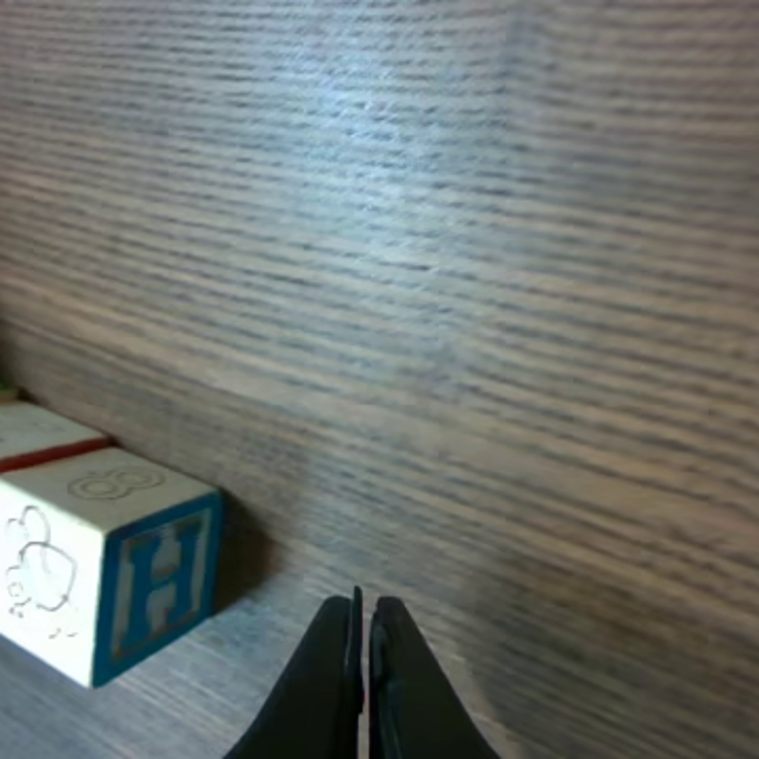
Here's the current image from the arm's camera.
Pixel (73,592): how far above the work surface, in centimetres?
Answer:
3.0
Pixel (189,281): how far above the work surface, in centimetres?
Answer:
0.0
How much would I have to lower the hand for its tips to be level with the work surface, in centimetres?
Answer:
2.3
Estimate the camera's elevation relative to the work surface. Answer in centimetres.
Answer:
10.3
